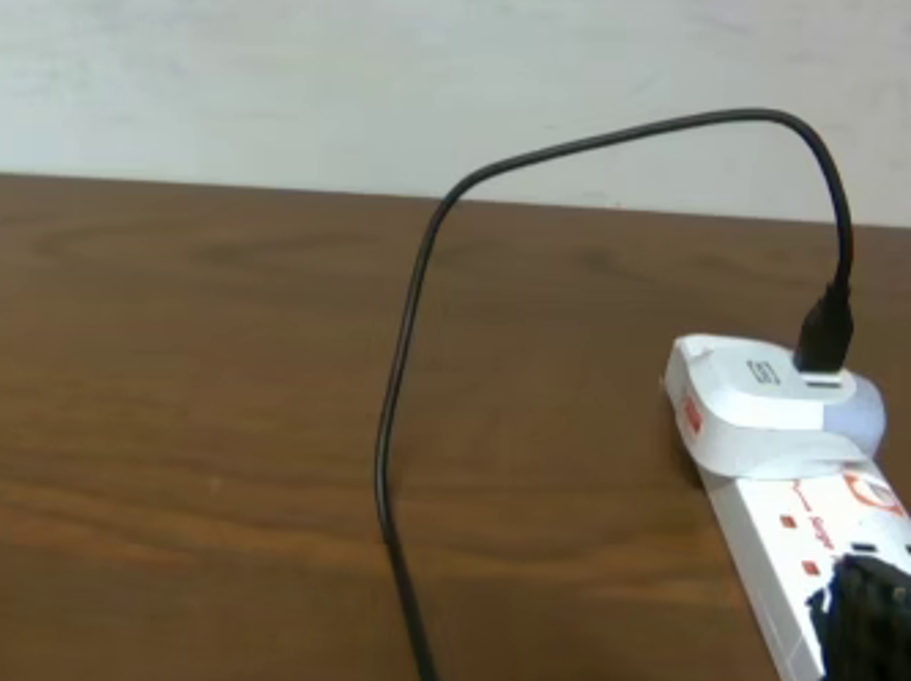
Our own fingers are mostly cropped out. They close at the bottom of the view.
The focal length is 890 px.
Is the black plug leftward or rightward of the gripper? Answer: right
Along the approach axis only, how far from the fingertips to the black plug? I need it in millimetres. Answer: ~244 mm
